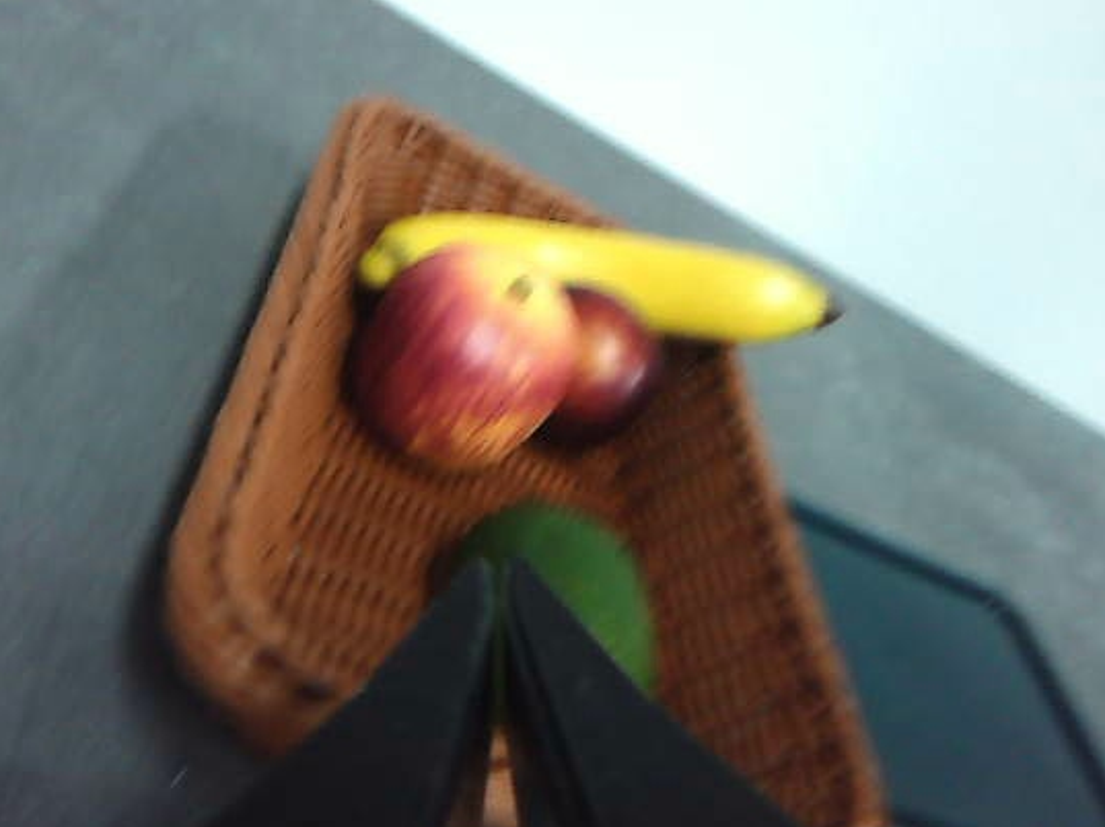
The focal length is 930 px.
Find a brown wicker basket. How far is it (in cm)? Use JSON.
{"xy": [289, 546], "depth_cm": 27.0}
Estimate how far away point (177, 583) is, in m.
0.193
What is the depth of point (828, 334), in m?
0.703
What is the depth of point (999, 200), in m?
0.796
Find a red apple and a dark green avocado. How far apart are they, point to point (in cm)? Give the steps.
Red apple: at (464, 352), depth ≈ 28.9 cm
Dark green avocado: at (577, 577), depth ≈ 24.9 cm
Gap in the image plane ≈ 6.8 cm
Depth gap = 28.9 - 24.9 = 4.0 cm
Straight-line distance = √(gap in the image plane² + depth gap²) = √(6.8² + 4.0²) = 7.9 cm
